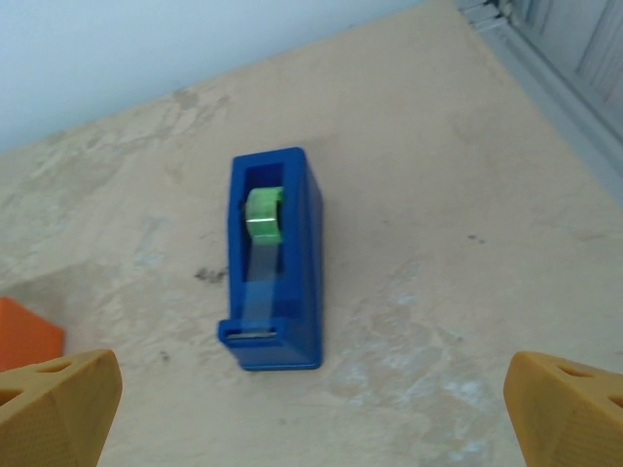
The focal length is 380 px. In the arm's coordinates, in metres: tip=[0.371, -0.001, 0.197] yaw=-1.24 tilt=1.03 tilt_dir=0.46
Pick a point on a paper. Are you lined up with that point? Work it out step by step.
Paper: pixel (24, 336)
Spot straight below the gripper: (375, 429)
Error right in the picture ~ -0.258 m
Error up in the picture ~ 0.062 m
Picture right, in the arm's axes = (cos(yaw), sin(yaw)) = (cos(-1.24), sin(-1.24)) = (0.325, -0.946)
Picture up, in the arm's axes = (-sin(yaw), cos(yaw)) = (0.946, 0.325)
Move = error right * picture right + error up * picture up = -0.258 * (0.325, -0.946) + 0.062 * (0.946, 0.325) = (-0.025, 0.264) m
Goal = tip + move = (0.371, -0.001) + (-0.025, 0.264) = (0.346, 0.263) m
Length of the move = sqrt((-0.025)**2 + 0.264**2) = 0.265 m
Lined up (within 0.02 m)? 0.265 >= 0.02, so no
